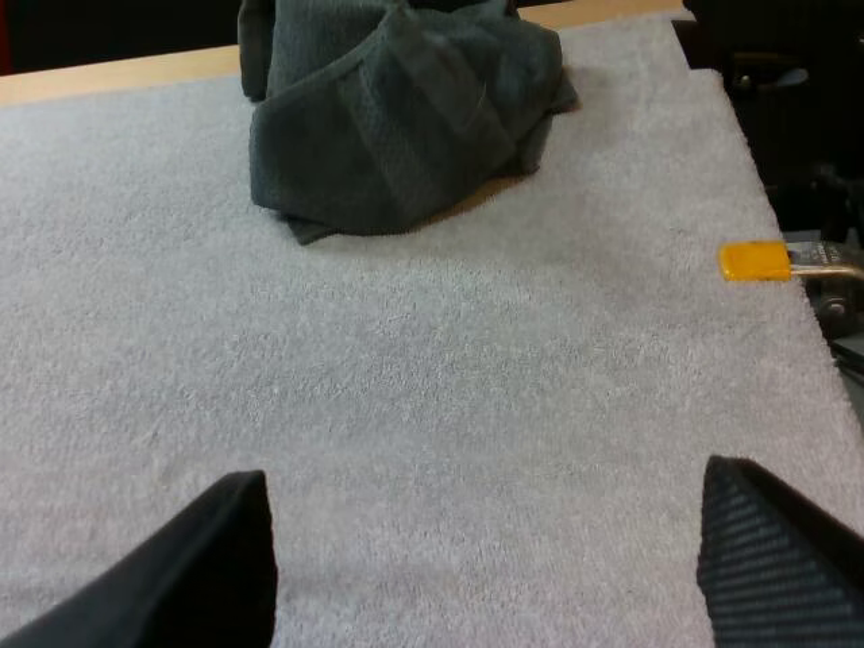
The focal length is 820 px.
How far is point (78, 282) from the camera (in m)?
0.54
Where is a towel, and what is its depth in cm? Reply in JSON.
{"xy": [398, 115], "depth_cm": 49.3}
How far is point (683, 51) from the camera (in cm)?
62.0
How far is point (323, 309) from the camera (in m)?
0.49
